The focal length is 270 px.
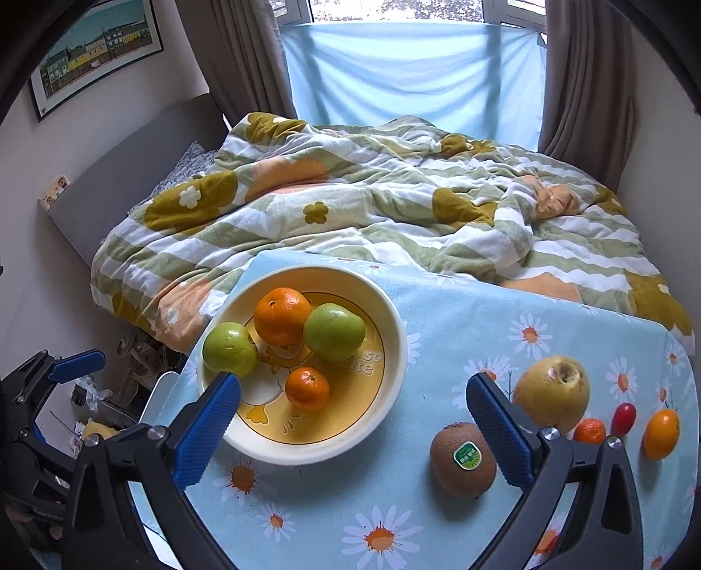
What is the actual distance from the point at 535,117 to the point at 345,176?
108.2 centimetres

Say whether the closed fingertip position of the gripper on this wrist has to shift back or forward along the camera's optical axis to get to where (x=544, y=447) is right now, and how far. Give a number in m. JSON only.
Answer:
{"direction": "back", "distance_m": 0.071}

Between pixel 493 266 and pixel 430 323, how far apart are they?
0.290 meters

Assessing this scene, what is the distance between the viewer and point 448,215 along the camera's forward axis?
59.9 centimetres

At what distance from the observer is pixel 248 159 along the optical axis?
0.835m

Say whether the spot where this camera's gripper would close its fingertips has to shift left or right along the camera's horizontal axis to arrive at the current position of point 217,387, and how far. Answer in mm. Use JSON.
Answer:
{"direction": "left", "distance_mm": 55}

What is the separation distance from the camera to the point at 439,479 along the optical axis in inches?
6.37

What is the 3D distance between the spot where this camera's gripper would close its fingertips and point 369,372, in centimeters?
11.1

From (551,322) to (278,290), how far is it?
29.4 cm

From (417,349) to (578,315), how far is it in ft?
0.684

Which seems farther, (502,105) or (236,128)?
(502,105)

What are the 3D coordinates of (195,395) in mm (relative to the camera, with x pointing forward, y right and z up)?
(247, -171, -105)

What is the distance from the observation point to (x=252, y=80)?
3.109ft

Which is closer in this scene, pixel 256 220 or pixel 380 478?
pixel 380 478

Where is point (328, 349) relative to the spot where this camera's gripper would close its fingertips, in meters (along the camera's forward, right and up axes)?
(0.090, -0.019, -0.005)

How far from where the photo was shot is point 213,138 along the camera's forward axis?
3.735 ft

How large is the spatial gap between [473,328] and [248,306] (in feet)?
0.786

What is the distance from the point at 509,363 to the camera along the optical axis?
0.224m

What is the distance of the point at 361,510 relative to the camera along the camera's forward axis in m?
0.169

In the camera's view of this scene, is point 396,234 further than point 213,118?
No

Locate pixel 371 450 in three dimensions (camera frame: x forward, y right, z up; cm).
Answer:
(20.0, 1.7, -12.6)

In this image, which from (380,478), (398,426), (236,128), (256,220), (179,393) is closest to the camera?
(380,478)

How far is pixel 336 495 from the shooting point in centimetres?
17.9

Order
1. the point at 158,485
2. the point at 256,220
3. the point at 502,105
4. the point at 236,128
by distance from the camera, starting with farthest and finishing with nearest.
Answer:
the point at 502,105, the point at 236,128, the point at 256,220, the point at 158,485

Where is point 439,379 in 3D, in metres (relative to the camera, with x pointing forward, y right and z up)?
(0.229, 0.080, -0.073)

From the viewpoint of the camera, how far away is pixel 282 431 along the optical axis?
212mm

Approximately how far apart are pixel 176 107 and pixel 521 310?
1584mm
